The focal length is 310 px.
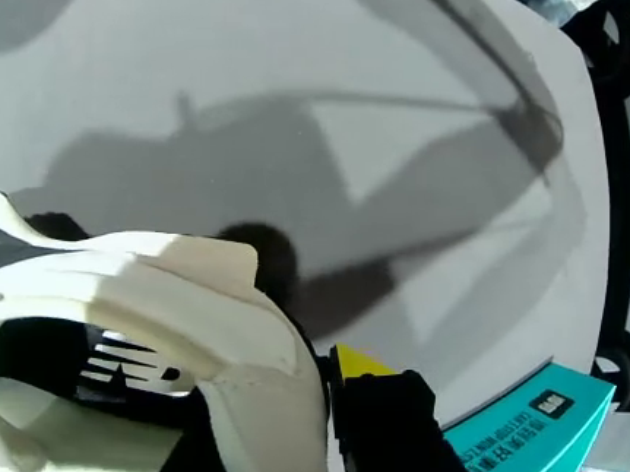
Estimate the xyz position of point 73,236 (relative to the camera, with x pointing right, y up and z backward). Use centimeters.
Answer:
(-18.5, -0.1, -18.4)

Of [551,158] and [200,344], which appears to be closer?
[200,344]

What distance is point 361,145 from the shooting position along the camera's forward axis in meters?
0.25

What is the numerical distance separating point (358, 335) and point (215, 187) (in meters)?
0.17

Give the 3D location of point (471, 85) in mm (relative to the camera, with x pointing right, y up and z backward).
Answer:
(176, 171, -289)

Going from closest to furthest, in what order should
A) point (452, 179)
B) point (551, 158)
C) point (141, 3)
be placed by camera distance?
point (141, 3) → point (452, 179) → point (551, 158)

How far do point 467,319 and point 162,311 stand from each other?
315 mm

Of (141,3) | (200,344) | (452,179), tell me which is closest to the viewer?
(200,344)

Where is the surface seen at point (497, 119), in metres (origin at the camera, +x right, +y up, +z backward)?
(0.216, 0.139, -0.303)

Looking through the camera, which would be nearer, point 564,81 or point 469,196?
point 469,196

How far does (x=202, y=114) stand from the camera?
0.21 meters

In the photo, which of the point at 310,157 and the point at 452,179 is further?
the point at 452,179

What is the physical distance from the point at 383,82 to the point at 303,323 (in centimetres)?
22.4

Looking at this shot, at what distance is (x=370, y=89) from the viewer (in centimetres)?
25.1

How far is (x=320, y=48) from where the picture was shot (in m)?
0.24

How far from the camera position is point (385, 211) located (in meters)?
0.26

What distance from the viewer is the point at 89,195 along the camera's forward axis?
0.19 metres

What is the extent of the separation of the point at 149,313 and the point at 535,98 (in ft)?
1.63

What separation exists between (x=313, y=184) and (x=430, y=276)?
142mm

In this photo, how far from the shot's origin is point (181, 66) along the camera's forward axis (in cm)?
20.3

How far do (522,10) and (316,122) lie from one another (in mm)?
467

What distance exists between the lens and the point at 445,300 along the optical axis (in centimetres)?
28.7

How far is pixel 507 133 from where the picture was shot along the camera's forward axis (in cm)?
31.0
